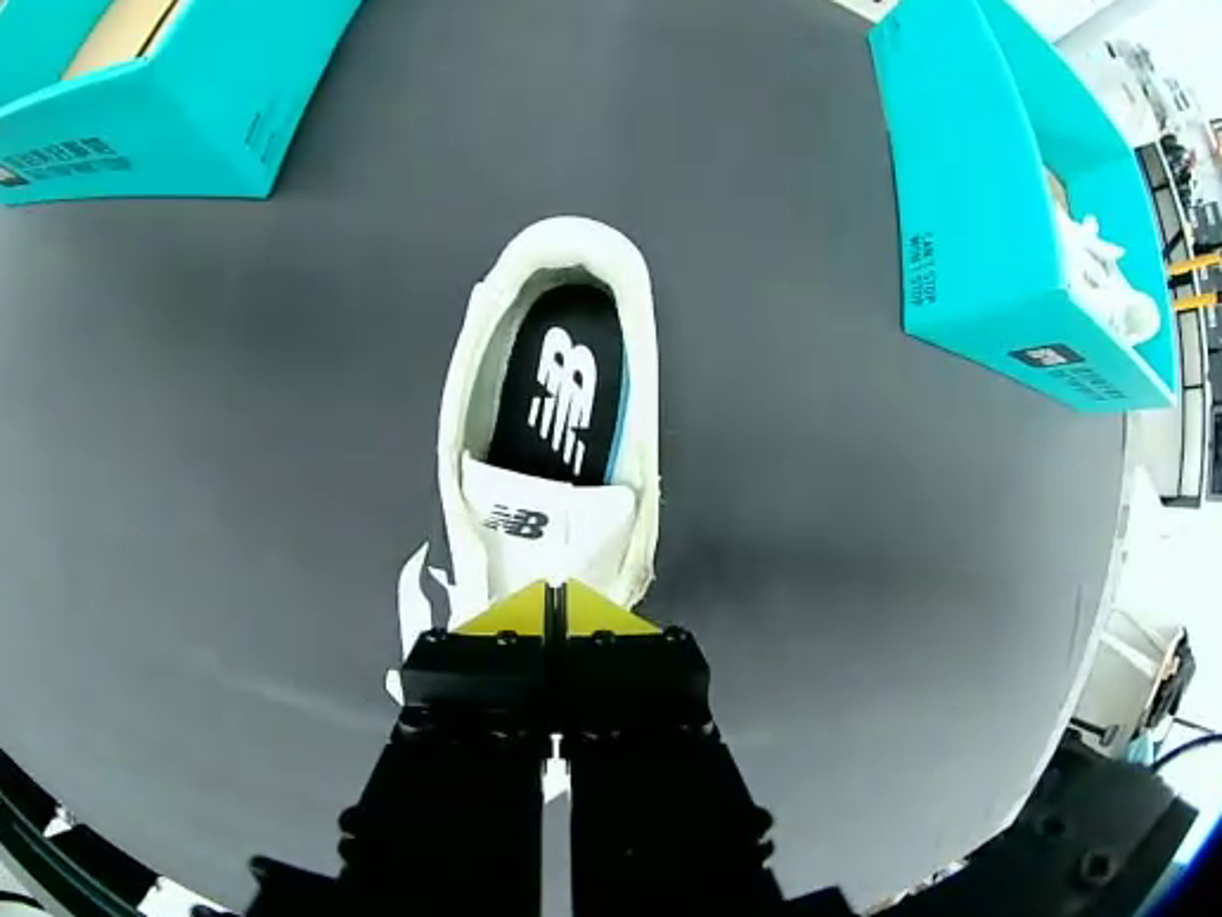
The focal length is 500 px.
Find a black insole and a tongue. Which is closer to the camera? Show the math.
Black insole: pixel (560, 394), depth: about 21.2 cm
Tongue: pixel (555, 531), depth: about 14.2 cm
Depths: 14.2 < 21.2
Answer: tongue
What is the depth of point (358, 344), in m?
0.247
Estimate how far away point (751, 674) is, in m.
0.261
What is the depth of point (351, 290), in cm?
24.8
